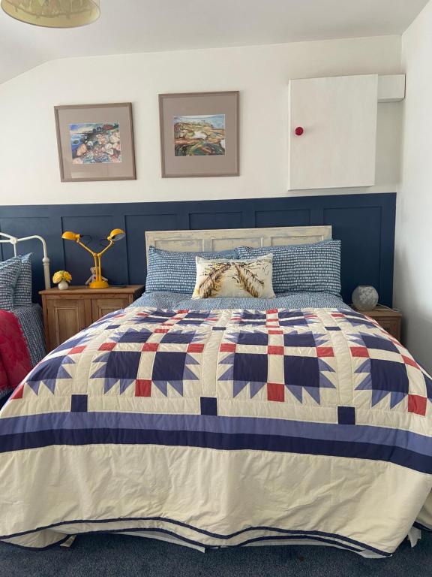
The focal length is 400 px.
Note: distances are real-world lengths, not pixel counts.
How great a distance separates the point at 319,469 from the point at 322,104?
8.68 feet

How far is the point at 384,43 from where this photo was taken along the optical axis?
10.2 feet

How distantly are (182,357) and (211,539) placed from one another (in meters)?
0.66

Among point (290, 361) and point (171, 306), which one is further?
point (171, 306)

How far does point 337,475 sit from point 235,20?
2899mm

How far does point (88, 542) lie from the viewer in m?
1.58

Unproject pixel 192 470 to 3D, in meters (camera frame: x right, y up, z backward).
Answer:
(-0.09, -0.67, -1.46)

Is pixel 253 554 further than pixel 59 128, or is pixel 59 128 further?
pixel 59 128

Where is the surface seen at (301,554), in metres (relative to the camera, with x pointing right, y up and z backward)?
(0.32, -0.99, -1.49)

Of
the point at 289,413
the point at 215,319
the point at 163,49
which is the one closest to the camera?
the point at 289,413

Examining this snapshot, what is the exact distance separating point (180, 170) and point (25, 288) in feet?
5.28

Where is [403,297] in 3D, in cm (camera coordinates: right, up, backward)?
(150, -7, -318)

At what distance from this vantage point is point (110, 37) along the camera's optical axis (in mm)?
2967

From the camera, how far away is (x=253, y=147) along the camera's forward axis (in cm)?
332

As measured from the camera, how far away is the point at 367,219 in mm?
3322

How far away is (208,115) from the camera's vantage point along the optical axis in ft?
10.8

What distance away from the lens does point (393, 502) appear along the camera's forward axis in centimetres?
139

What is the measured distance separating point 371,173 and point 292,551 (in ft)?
8.61

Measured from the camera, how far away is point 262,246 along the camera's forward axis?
3410 mm

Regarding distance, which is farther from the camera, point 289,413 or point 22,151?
point 22,151

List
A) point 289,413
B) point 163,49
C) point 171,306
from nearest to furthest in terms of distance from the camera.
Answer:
1. point 289,413
2. point 171,306
3. point 163,49

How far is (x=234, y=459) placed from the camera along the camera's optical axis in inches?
56.1

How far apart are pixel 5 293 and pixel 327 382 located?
257 cm
